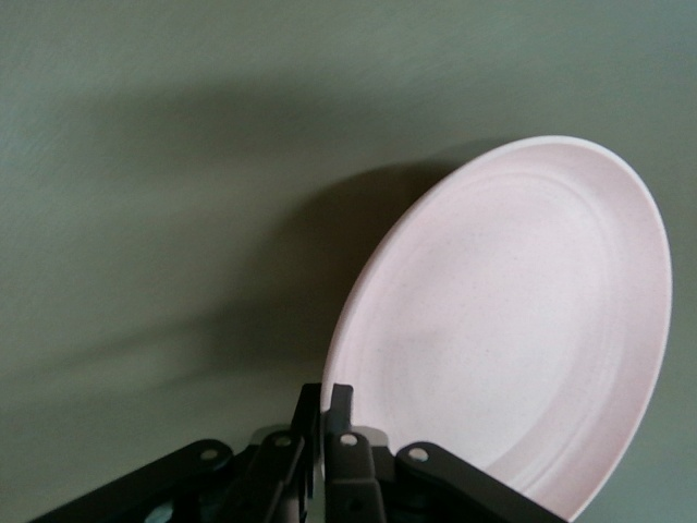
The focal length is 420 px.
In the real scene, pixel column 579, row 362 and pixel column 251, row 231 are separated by 7.5 inches, point to point.
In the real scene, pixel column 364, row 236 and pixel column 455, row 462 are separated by 4.2 inches, point to point.
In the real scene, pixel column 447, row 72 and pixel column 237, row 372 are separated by 6.3 inches, point to point.
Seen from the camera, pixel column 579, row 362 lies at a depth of 9.2 inches.
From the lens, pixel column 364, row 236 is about 7.5 inches away.
